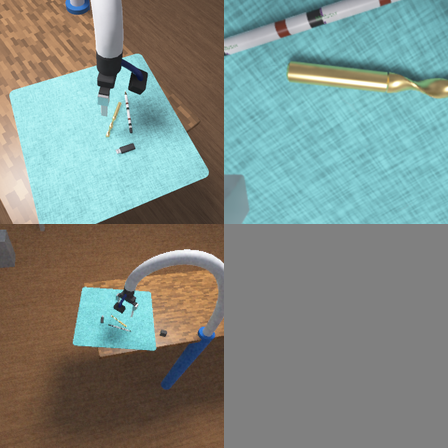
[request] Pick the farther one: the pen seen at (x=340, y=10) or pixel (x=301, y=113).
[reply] Pixel (x=301, y=113)
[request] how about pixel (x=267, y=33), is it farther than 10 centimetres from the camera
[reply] Yes
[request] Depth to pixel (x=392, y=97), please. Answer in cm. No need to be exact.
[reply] Approximately 17 centimetres
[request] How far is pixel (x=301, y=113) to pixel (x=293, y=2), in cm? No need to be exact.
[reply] Approximately 6 centimetres
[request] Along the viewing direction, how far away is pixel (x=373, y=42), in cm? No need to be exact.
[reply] Approximately 16 centimetres
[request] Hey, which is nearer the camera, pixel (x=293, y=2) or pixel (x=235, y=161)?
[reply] Pixel (x=293, y=2)
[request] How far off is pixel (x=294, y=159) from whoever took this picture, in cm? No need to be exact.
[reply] Approximately 19 centimetres
